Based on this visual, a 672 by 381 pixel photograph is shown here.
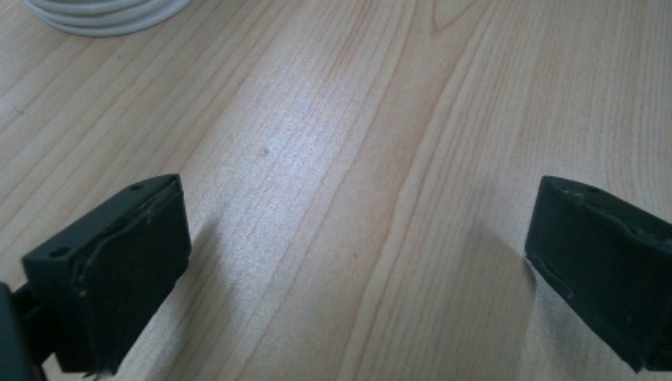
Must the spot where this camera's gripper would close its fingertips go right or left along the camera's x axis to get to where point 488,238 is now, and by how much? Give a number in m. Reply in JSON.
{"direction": "right", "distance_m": 0.035}

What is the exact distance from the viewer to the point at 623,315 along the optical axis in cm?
6.3

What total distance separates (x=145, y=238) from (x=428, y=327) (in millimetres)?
72

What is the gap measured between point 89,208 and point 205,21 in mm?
84

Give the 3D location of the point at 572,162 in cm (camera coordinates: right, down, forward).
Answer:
(7.7, -0.9, 11.1)

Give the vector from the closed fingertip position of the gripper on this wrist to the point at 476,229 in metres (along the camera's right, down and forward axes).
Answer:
(0.032, 0.009, -0.010)

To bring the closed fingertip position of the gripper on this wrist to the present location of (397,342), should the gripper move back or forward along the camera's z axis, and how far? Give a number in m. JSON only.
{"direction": "back", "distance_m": 0.022}

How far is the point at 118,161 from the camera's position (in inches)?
4.36

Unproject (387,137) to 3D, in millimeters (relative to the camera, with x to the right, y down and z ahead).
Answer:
(17, -18, 115)

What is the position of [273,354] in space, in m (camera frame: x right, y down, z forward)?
(-0.016, 0.042, 0.088)

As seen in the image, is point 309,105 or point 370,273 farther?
point 309,105

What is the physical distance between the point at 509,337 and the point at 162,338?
0.299 feet

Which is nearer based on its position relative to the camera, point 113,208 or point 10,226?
point 113,208

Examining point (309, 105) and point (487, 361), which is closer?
point (487, 361)

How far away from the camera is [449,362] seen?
87 mm

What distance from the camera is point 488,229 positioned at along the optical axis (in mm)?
102

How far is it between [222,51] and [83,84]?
51 mm

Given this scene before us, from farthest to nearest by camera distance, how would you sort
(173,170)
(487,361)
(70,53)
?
(70,53) → (173,170) → (487,361)

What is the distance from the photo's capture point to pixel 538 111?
11.9cm

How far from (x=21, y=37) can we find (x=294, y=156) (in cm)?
12.1

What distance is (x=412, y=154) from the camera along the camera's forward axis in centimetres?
11.2

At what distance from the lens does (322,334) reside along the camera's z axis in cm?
9.0

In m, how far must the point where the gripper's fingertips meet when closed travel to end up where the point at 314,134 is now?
0.027

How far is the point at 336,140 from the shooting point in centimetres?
11.4

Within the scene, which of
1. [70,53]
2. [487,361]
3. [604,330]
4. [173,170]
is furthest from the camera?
[70,53]

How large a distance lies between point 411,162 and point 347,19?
0.224 feet

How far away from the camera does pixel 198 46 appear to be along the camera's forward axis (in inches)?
5.18
